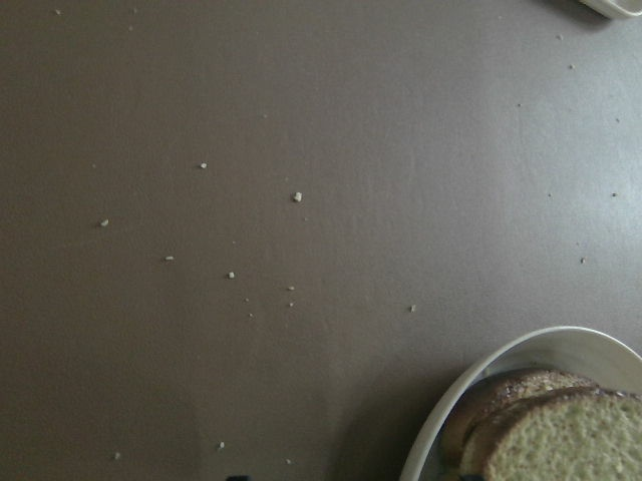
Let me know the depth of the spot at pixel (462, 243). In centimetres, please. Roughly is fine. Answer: approx. 23 centimetres
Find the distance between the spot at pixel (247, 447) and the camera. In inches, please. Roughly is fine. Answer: approx. 7 inches
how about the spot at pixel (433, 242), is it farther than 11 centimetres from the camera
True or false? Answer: true
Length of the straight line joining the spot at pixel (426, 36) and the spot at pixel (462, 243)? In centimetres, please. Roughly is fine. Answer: approx. 11 centimetres
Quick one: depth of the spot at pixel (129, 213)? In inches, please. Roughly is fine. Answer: approx. 7 inches
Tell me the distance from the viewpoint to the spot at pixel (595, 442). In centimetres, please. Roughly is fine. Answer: approx. 18 centimetres
